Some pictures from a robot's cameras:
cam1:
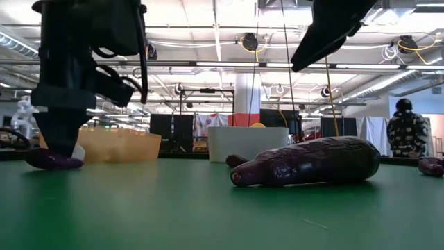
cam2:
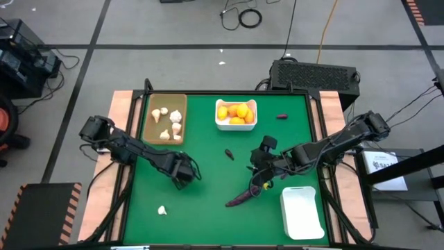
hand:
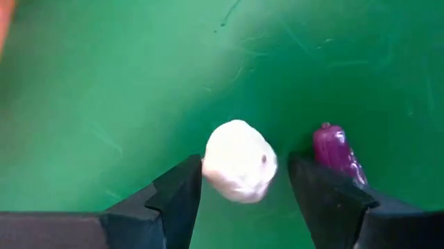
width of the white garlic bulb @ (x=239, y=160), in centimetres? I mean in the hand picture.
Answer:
3.4 centimetres.
